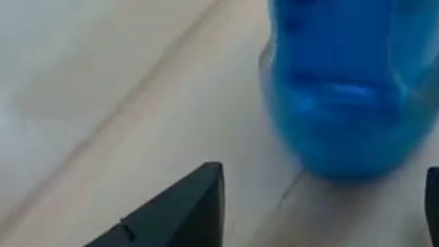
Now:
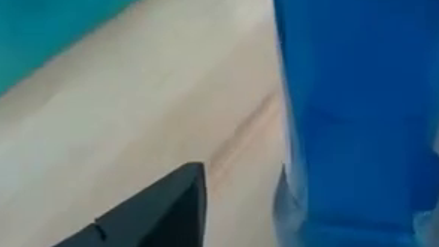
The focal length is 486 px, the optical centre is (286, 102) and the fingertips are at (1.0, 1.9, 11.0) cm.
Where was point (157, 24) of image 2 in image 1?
out of view
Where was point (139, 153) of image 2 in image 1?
[136, 3]
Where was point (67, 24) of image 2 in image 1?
out of view
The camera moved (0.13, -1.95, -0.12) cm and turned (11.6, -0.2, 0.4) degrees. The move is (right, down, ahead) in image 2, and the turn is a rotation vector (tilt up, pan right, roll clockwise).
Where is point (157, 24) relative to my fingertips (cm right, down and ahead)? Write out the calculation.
In image 1: out of view, so can't triangulate
Depth by eye ≈ 23.1 cm
Right of the camera = (x - centre x) · depth / focal length = (157 - 286) · 23.1 / 486 = -6.1 cm
Down from the camera = (y - centre y) · depth / focal length = (24 - 102) · 23.1 / 486 = -3.7 cm
From the fingertips = (right, down, depth) - fingertips = (-6.1, -3.7, 23.1) - (1.0, 1.9, 11.0) = (-7.1, -5.6, 12.1) cm
Would the fingertips close on that exact spot? no
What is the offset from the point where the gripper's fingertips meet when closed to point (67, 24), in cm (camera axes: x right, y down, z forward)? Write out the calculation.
In image 1: out of view, so can't triangulate
Depth by eye ≈ 21.2 cm
Right of the camera = (x - centre x) · depth / focal length = (67 - 286) · 21.2 / 486 = -9.6 cm
Down from the camera = (y - centre y) · depth / focal length = (24 - 102) · 21.2 / 486 = -3.4 cm
From the fingertips = (right, down, depth) - fingertips = (-9.6, -3.4, 21.2) - (1.0, 1.9, 11.0) = (-10.6, -5.3, 10.2) cm
Would the fingertips close on that exact spot? no
